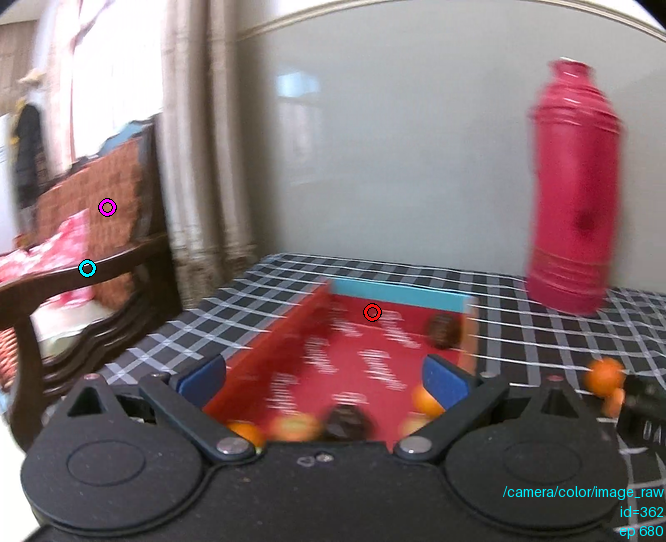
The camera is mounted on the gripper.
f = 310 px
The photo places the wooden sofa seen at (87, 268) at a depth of 49.1 centimetres.
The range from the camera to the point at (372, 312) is 36.0 centimetres.
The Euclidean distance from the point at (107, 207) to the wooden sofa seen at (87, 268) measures 35.1 centimetres.
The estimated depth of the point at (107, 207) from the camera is 73.3 centimetres.
